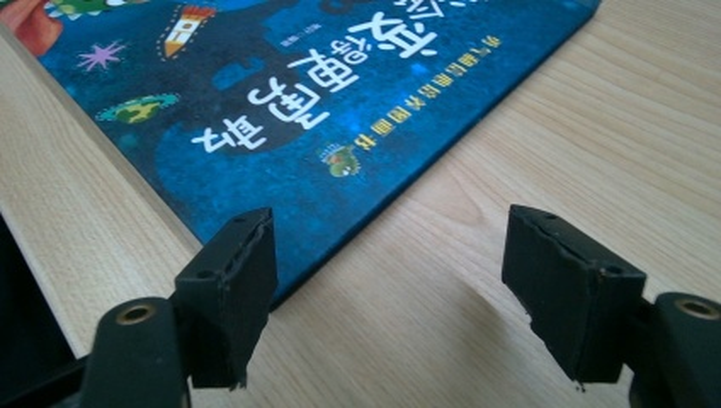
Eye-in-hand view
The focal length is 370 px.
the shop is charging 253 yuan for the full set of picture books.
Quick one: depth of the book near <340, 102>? approx. 5.9 inches
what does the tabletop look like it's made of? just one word wood
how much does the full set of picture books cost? the full set costs 253 yuan.
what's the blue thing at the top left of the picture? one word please book
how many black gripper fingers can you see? two fingers
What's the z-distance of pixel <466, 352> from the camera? approx. 4.1 inches
